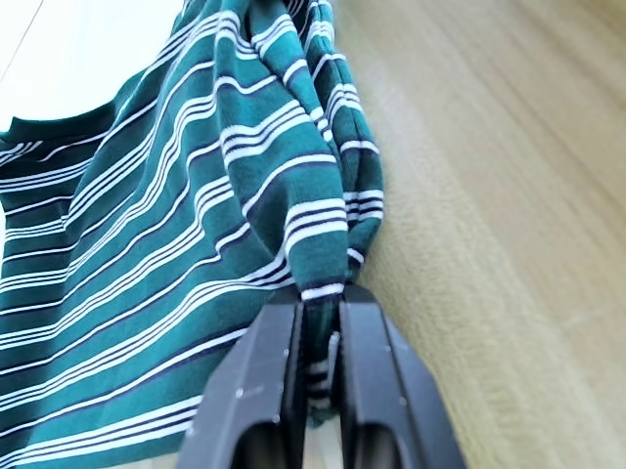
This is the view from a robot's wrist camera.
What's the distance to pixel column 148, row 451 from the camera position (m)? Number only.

0.108

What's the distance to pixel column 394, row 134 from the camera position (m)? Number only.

0.110

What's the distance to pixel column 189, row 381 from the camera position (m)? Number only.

0.103

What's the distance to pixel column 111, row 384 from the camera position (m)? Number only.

0.131

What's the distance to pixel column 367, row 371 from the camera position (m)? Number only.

0.060

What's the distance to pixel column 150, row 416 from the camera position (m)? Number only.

0.110

